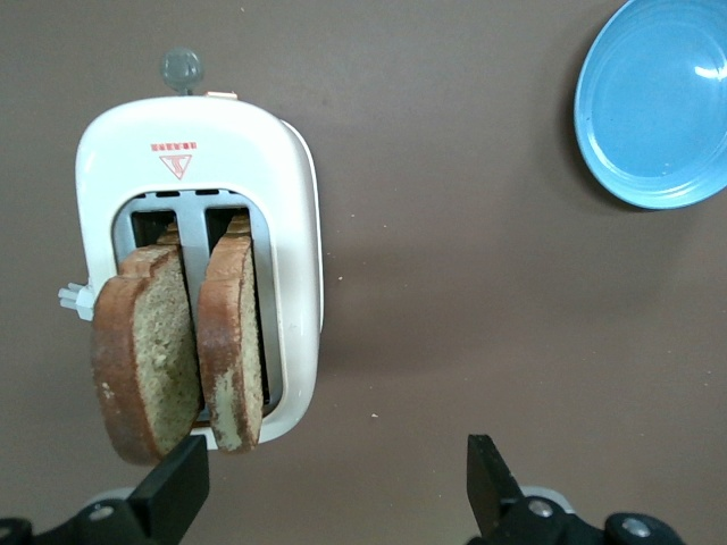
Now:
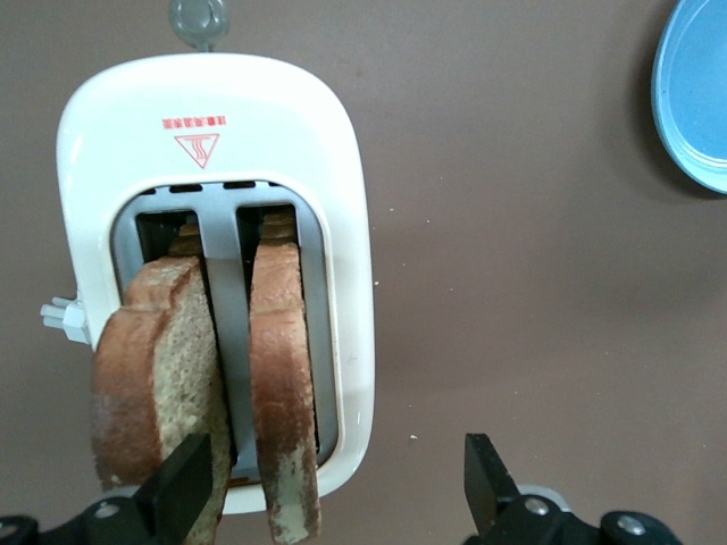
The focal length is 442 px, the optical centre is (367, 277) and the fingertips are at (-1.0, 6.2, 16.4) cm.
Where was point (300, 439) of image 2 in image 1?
[230, 364]
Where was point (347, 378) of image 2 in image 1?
[289, 343]
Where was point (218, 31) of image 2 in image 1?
[195, 79]
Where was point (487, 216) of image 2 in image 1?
[436, 222]
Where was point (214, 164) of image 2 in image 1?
[187, 176]
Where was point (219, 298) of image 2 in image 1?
[192, 277]
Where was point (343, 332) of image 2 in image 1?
[285, 305]
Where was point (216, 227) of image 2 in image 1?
[190, 223]
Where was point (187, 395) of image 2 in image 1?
[161, 341]
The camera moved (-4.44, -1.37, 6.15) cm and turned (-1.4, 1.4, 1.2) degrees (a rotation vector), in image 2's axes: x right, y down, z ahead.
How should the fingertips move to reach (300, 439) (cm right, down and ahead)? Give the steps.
In image 1: (230, 364)
Lens distortion: small
Without the rotation = (230, 364) rotated by (1.4, -1.4, -1.2) degrees = (220, 356)
Parallax in y = 356 - 439 = -83 px
Pixels from centre = 356 - 277 = 79 px
Depth = (focal length × move down - pixels from centre × move ahead) / parallax = (442 × (-1.37) - 79 × 6.15) / (-83) = (-605.54 - 485.85) / (-83) = -1091.39 / (-83) = 13.1 cm
Right of the camera = (x - centre x) × depth / focal length = (300 - 367) × 13.1 / 442 = -2.0 cm
Down from the camera = (y - centre y) × depth / focal length = (439 - 277) × 13.1 / 442 = 4.8 cm
Offset = (right, down, depth) - fingertips = (-2.0, 4.8, 13.1) - (-1.0, 6.2, 16.4) = (-1.0, -1.4, -3.3) cm
If I closed now, would that point be between the fingertips? maybe
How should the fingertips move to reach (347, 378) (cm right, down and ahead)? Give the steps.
In image 1: (289, 343)
Lens distortion: small
Without the rotation = (289, 343) rotated by (1.4, -1.4, -1.2) degrees = (279, 334)
Parallax in x = 279 - 347 = -68 px
Pixels from centre = 279 - 367 = -88 px
Depth = (focal length × move right - pixels from centre × move ahead) / parallax = (442 × (-4.44) - (-88) × 6.15) / (-68) = (-1962.48 - (-541.2)) / (-68) = -1421.28 / (-68) = 20.9 cm
Right of the camera = (x - centre x) × depth / focal length = (347 - 367) × 20.9 / 442 = -0.9 cm
Down from the camera = (y - centre y) × depth / focal length = (378 - 277) × 20.9 / 442 = 4.8 cm
Offset = (right, down, depth) - fingertips = (-0.9, 4.8, 20.9) - (-1.0, 6.2, 16.4) = (0.1, -1.4, 4.5) cm
If I closed now, would that point be between the fingertips? no
